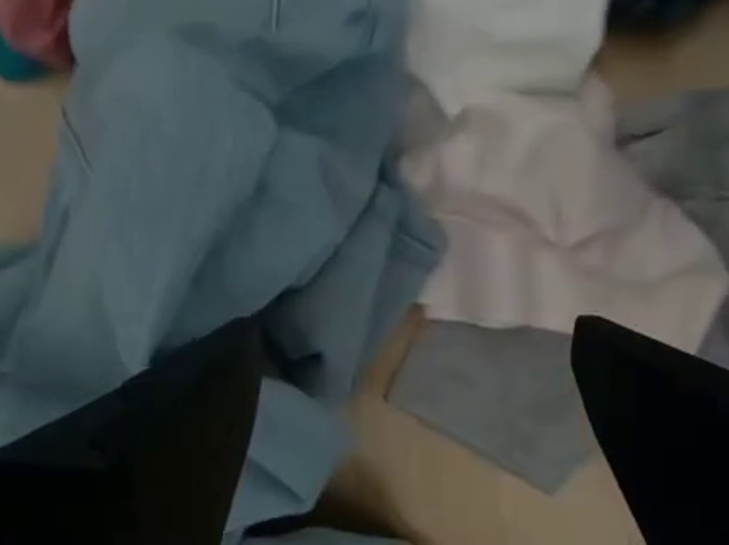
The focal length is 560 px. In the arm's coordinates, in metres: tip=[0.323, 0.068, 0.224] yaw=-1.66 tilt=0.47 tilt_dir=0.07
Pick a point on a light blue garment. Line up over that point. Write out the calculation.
Light blue garment: at (191, 153)
Where the gripper would land: (411, 307)
Gap right in the image ~ -0.092 m
Gap up in the image ~ 0.067 m
Image right, in the arm's axes = (cos(yaw), sin(yaw)) = (cos(-1.66), sin(-1.66)) = (-0.089, -0.996)
Image up, in the arm's axes = (-sin(yaw), cos(yaw)) = (0.996, -0.089)
Move = gap right * image right + gap up * image up = -0.092 * (-0.089, -0.996) + 0.067 * (0.996, -0.089) = (0.075, 0.086) m
Target = tip + move = (0.323, 0.068) + (0.075, 0.086) = (0.398, 0.154) m
Distance to move = sqrt(0.075**2 + 0.086**2) = 0.114 m
Lined up already (within 0.02 m)? 0.114 >= 0.02, so no
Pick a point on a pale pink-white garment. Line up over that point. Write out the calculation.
Pale pink-white garment: at (566, 237)
Where the gripper would land: (411, 307)
Gap right in the image ~ 0.082 m
Gap up in the image ~ 0.037 m
Image right, in the arm's axes = (cos(yaw), sin(yaw)) = (cos(-1.66), sin(-1.66)) = (-0.089, -0.996)
Image up, in the arm's axes = (-sin(yaw), cos(yaw)) = (0.996, -0.089)
Move = gap right * image right + gap up * image up = 0.082 * (-0.089, -0.996) + 0.037 * (0.996, -0.089) = (0.030, -0.085) m
Target = tip + move = (0.323, 0.068) + (0.030, -0.085) = (0.353, -0.017) m
Distance to move = sqrt(0.030**2 + (-0.085)**2) = 0.090 m
Lined up already (within 0.02 m)? 0.090 >= 0.02, so no
